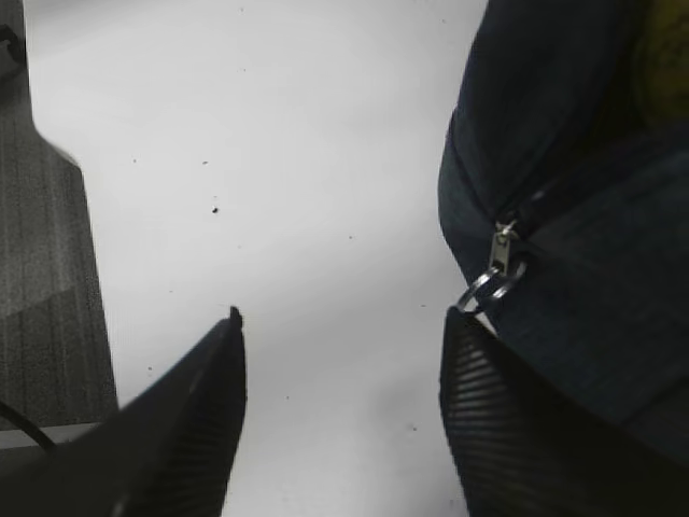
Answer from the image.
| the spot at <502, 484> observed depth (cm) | 8.4 |
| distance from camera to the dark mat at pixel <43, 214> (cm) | 143.7 |
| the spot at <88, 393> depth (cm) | 112.6 |
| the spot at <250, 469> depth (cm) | 21.0 |
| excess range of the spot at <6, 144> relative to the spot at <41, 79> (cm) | 126.2 |
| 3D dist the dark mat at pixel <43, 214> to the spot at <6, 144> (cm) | 36.5 |
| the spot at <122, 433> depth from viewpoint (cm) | 7.4 |
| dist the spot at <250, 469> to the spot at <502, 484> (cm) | 15.0 |
